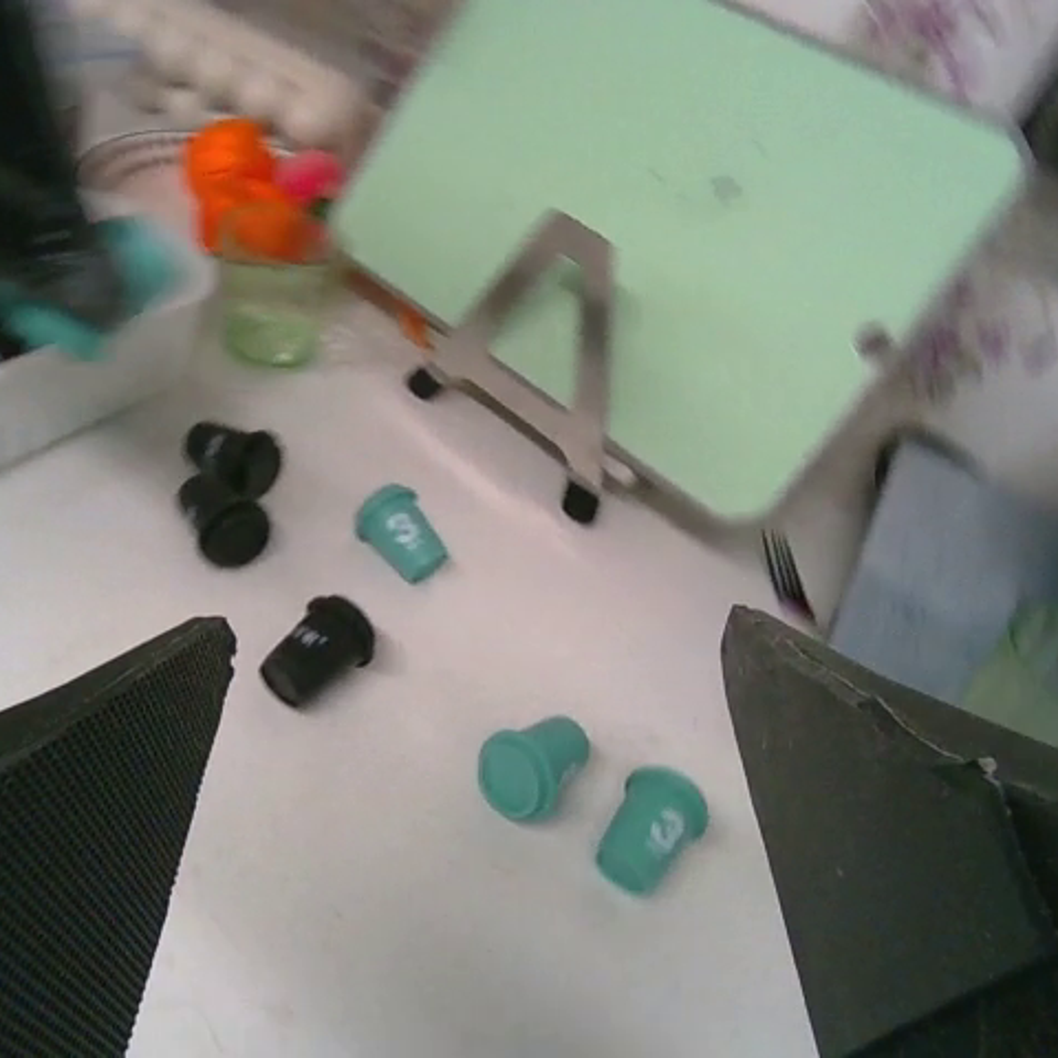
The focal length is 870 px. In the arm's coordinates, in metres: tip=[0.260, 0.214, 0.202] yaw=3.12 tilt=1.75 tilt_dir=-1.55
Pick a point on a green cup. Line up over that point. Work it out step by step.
Green cup: at (525, 765)
Going straight down, the gripper lands at: (303, 1055)
Error right in the picture ≈ 0.067 m
Error up in the picture ≈ 0.097 m
Picture right, in the arm's axes = (cos(yaw), sin(yaw)) = (cos(3.12), sin(3.12)) = (-1.000, 0.022)
Picture up, in the arm's axes = (-sin(yaw), cos(yaw)) = (-0.022, -1.000)
Move = error right × picture right + error up × picture up = 0.067 × (-1.000, 0.022) + 0.097 × (-0.022, -1.000) = (-0.069, -0.096) m
Goal = tip + move = (0.260, 0.214) + (-0.069, -0.096) = (0.191, 0.118) m
Length of the move = √((-0.069)² + (-0.096)²) = 0.118 m
Lined up already (within 0.02 m)? 0.118 ≥ 0.02, so no
